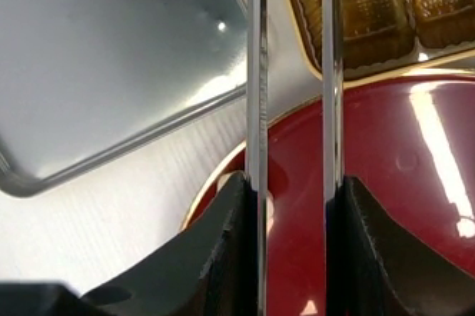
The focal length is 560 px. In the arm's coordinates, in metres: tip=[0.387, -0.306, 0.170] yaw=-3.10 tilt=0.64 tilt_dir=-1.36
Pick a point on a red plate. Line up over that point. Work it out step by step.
Red plate: at (412, 127)
Going straight down, the gripper lands at: (334, 85)
Offset right in the image ≈ 0.041 m
Offset up in the image ≈ -0.022 m
Image right, in the arm's axes = (cos(yaw), sin(yaw)) = (cos(-3.10), sin(-3.10)) = (-0.999, -0.042)
Image up, in the arm's axes = (-sin(yaw), cos(yaw)) = (0.042, -0.999)
Move = offset right × image right + offset up × image up = 0.041 × (-0.999, -0.042) + (-0.022) × (0.042, -0.999) = (-0.042, 0.020) m
Target = tip + move = (0.387, -0.306) + (-0.042, 0.020) = (0.345, -0.286) m
Length of the move = √((-0.042)² + 0.020²) = 0.047 m
Already lined up (within 0.02 m)? 0.047 ≥ 0.02, so no
